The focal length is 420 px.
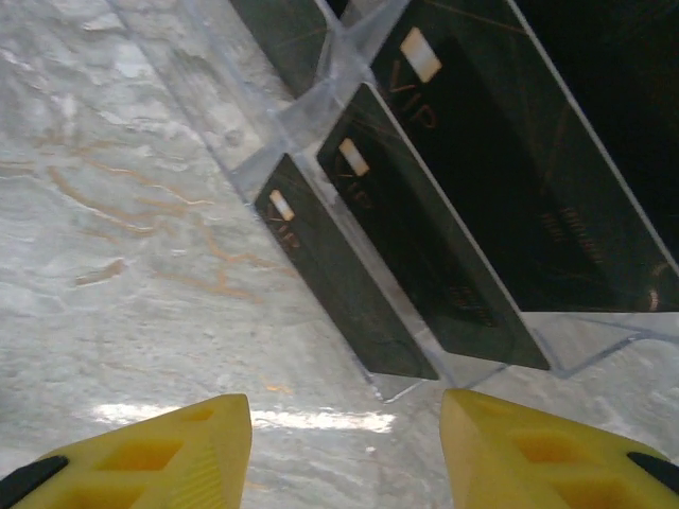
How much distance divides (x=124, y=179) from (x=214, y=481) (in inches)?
5.64

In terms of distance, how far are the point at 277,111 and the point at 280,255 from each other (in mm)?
59

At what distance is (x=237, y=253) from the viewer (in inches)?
6.94

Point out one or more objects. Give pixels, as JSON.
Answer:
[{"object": "clear stand", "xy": [318, 95]}, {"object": "credit cards", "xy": [424, 233]}]

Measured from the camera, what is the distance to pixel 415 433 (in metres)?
0.181

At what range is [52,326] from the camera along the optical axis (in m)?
0.181

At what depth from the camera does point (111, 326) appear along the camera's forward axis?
180mm

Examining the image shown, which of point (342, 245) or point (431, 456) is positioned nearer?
point (342, 245)

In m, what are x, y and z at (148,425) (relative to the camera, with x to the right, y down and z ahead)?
(-0.035, 0.031, 0.075)

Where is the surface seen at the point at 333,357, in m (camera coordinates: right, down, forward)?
(-0.003, 0.044, 0.179)

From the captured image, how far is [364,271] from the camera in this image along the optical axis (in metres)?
0.133

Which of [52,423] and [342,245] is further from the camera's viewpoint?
[52,423]

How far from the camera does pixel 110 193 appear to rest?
175 mm

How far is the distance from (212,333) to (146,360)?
3.2 cm

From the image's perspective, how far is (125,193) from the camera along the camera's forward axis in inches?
6.90

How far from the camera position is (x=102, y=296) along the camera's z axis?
179 millimetres

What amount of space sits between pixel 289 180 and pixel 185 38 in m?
0.087
